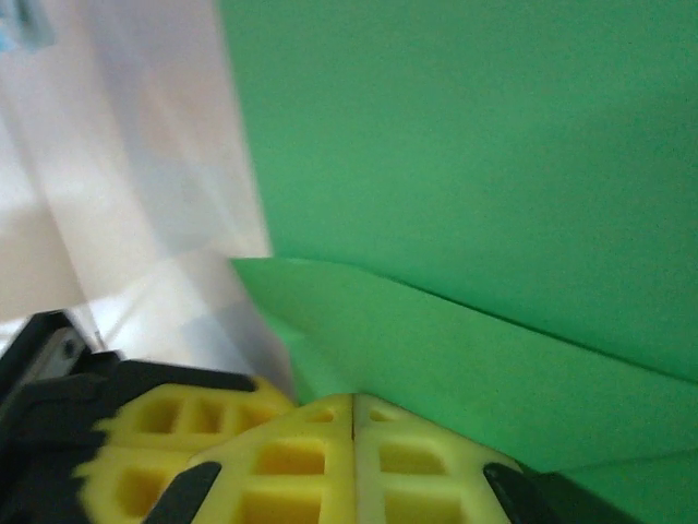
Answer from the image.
Q1. camera to the paper at pixel <458, 164> distance pls
A1. roughly 60 millimeters

Q2. Taking depth into account, what's the distance between the surface at <455, 227> and the surface at <406, 75>?
A2. roughly 23 millimeters

Q3. How far off is the surface at <521, 401> from whoever took this picture?
A3. roughly 63 millimeters

Q4. Compute the norm of the vector from the paper at pixel <458, 164> to the surface at <518, 379>.
A4. roughly 32 millimeters

Q5. delta depth the surface at <131, 152> vs the surface at <493, 334>?
A5. roughly 122 millimeters

Q6. Please tell me the depth of the surface at <519, 497> as seen from the camera.
A6. roughly 56 millimeters

Q7. Give the depth of the surface at <406, 75> relative to the camera.
A7. roughly 62 millimeters

